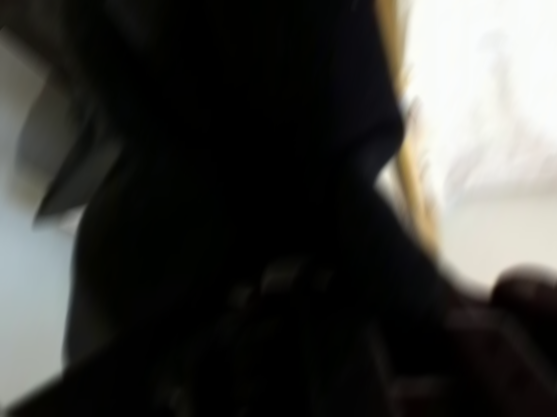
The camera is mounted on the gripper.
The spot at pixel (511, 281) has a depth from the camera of 12.9 cm.
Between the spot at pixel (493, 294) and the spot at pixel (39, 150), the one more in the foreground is the spot at pixel (493, 294).
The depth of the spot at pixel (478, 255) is 223.8 cm.
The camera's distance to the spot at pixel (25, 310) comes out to 235.0 cm.
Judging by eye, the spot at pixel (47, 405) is 8.7 cm from the camera.
